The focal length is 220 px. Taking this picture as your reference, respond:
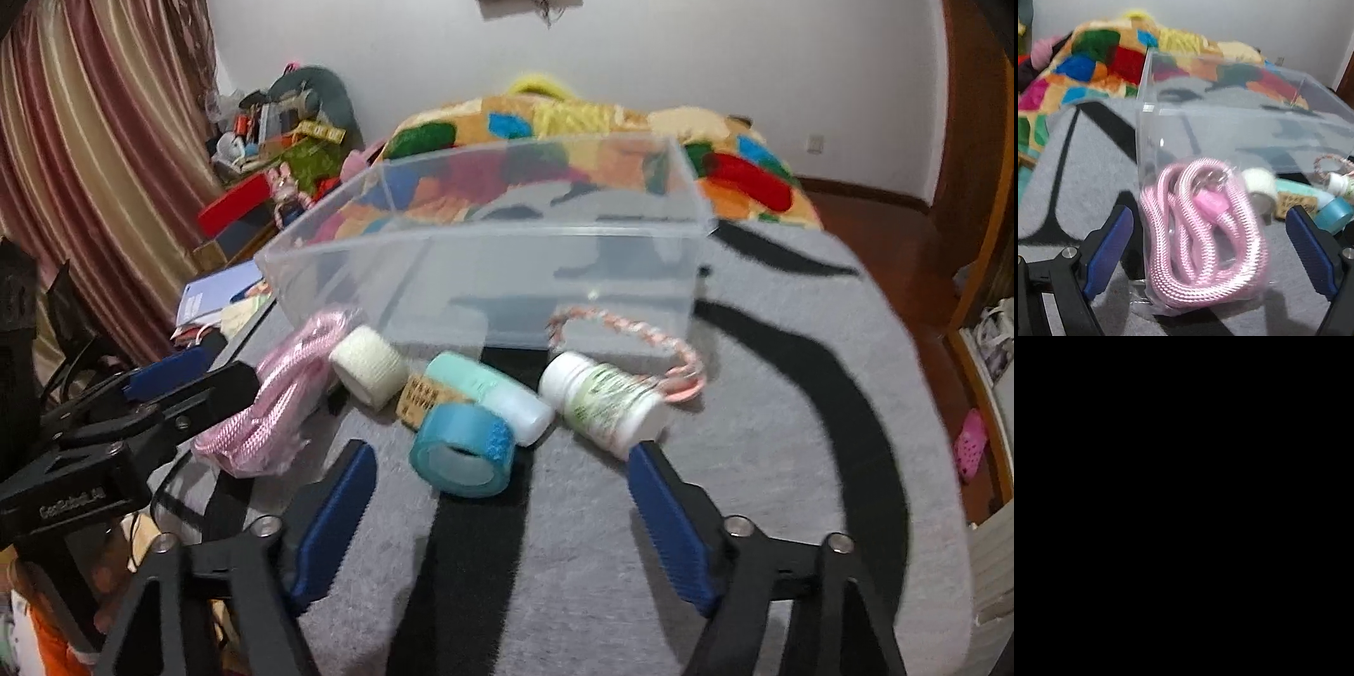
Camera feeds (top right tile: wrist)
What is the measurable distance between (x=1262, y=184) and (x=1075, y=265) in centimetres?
13.5

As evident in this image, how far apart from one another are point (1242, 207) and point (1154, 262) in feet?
0.207

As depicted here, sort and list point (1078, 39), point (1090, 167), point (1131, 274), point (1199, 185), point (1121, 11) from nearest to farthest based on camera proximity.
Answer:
1. point (1131, 274)
2. point (1199, 185)
3. point (1090, 167)
4. point (1078, 39)
5. point (1121, 11)

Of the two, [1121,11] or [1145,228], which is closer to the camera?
[1145,228]

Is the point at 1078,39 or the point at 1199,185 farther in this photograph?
the point at 1078,39

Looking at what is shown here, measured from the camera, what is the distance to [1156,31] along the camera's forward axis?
0.720 meters

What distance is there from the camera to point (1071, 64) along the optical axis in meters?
0.536

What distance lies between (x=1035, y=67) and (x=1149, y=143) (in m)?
0.880

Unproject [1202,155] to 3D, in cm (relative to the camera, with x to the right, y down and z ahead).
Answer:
(1.4, -1.1, 18.7)

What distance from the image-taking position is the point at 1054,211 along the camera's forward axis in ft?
0.516

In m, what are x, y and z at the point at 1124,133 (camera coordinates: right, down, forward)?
(-0.071, -0.039, 0.243)

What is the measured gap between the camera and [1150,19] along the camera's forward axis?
53.29 inches

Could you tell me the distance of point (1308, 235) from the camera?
80mm

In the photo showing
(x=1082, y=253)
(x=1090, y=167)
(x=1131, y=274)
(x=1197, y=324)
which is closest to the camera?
(x=1082, y=253)

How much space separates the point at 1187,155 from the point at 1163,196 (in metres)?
0.043

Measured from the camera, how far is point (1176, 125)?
160 millimetres

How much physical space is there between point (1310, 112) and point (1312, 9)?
75.44 inches

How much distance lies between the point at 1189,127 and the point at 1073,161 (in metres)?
0.125

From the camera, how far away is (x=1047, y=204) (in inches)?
6.32

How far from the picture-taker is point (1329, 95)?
0.822 feet

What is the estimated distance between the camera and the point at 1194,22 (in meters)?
1.421

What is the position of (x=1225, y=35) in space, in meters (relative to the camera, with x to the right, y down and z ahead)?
(0.306, -1.084, 1.533)

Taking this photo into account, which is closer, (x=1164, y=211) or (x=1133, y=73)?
(x=1164, y=211)
